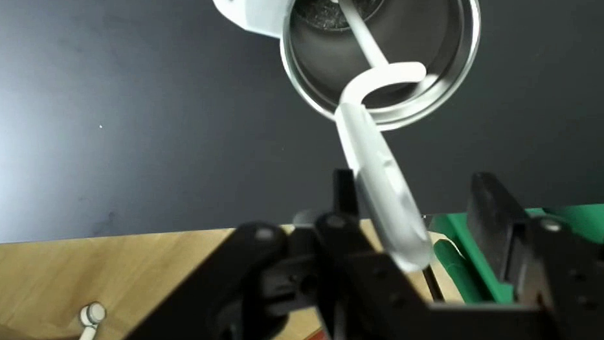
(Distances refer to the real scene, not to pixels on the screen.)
[request] Can you estimate how far point column 232, row 26 is from point column 63, row 76? Tell me briefly.
[reply] I'd say 161 millimeters.
[request] In terms of depth, which comes first from the camera: point column 327, row 190 or point column 520, row 14? Tell me briefly.
[reply] Going with point column 520, row 14.
[request] Identify whichever of point column 63, row 76 and point column 298, row 261 lies farther from the camera. Tell me briefly.
[reply] I'd go with point column 63, row 76.
